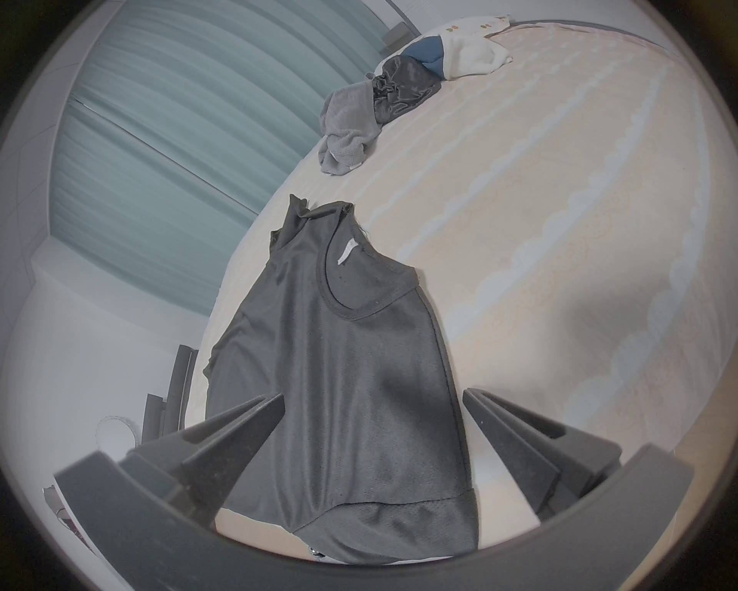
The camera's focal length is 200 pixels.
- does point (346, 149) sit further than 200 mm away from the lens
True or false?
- true
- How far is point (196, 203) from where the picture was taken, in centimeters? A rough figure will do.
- 119 cm
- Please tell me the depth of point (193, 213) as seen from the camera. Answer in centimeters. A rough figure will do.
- 124 cm
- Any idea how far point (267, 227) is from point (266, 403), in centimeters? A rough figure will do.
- 73 cm
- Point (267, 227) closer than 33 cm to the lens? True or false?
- false
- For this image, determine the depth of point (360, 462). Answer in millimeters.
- 108 mm
